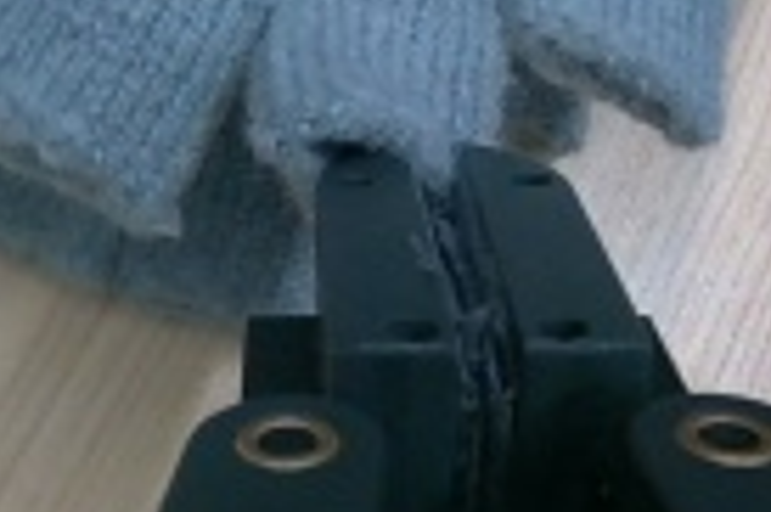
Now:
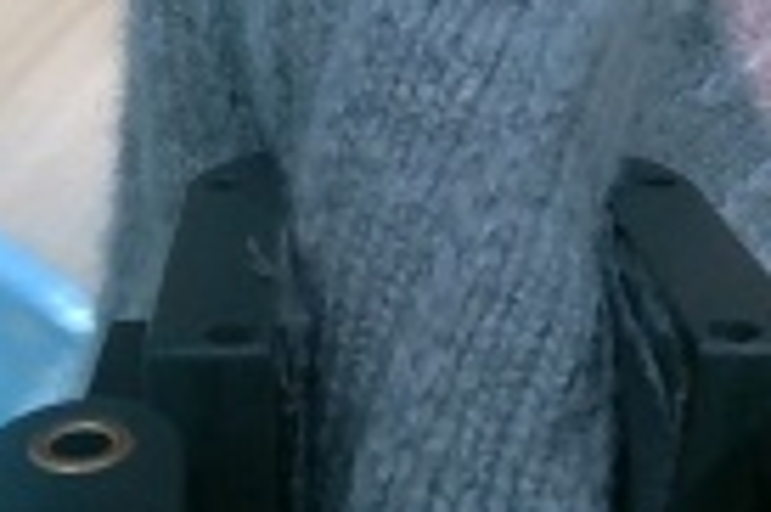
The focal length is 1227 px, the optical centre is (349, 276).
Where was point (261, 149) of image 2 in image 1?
moved
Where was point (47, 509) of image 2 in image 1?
on the gripper
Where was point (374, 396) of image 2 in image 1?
moved
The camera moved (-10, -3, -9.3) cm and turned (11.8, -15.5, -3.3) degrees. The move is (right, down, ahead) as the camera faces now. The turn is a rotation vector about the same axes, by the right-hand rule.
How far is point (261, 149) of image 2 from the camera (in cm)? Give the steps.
Match in image 1: it moved, so can't triangulate
Depth by eye ≈ 10.5 cm
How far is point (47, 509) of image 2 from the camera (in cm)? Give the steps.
Match in image 1: it moves with the camera, so can't triangulate
Depth by eye ≈ 6.8 cm
